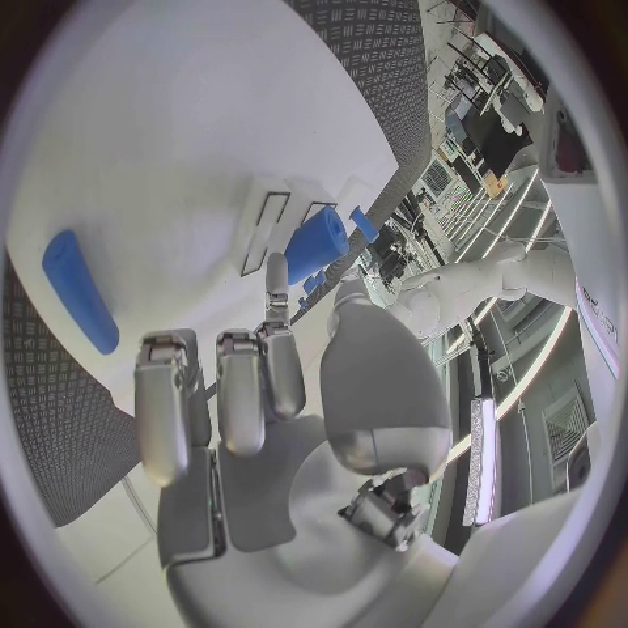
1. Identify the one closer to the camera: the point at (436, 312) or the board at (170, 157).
board at (170, 157)
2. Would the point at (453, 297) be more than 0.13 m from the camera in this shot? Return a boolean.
true
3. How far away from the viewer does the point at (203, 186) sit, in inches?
2.5
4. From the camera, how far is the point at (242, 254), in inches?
4.5
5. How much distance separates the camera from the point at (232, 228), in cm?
9.6
